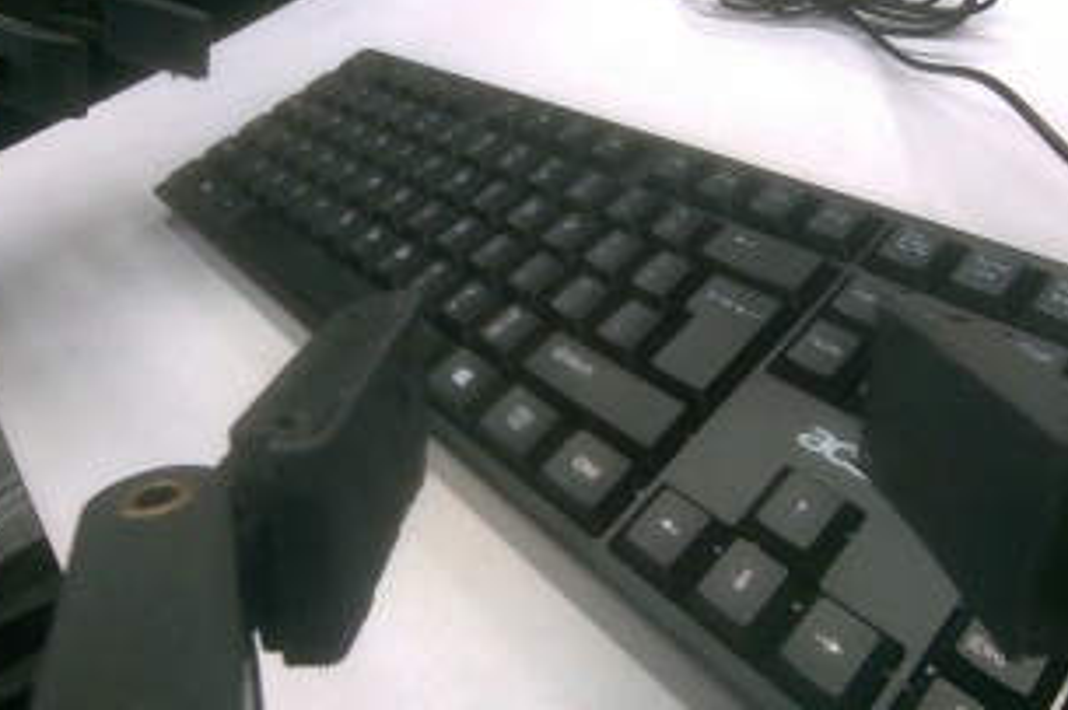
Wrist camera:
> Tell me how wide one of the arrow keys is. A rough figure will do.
14 mm
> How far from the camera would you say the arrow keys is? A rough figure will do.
144 mm
